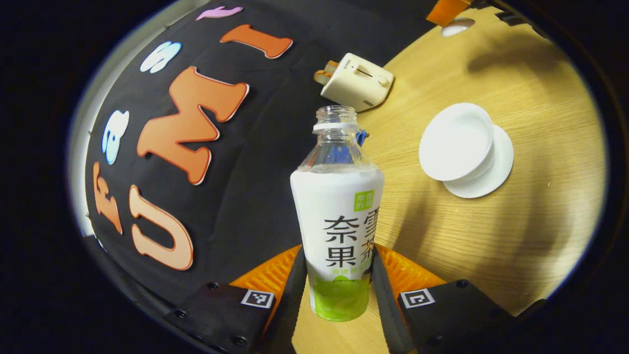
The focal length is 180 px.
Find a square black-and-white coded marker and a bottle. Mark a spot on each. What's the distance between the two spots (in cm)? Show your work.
Square black-and-white coded marker: at (257, 299), depth ~ 5.9 cm
Bottle: at (336, 214), depth ~ 9.1 cm
Gap across the image ~ 5.9 cm
Depth gap = 9.1 - 5.9 = 3.2 cm
Straight-line distance = sqrt(gap across the image**2 + depth gap**2) = sqrt(5.9**2 + 3.2**2) = 6.7 cm
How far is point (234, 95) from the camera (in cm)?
43.3
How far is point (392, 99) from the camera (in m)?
0.344
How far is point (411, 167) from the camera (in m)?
0.230
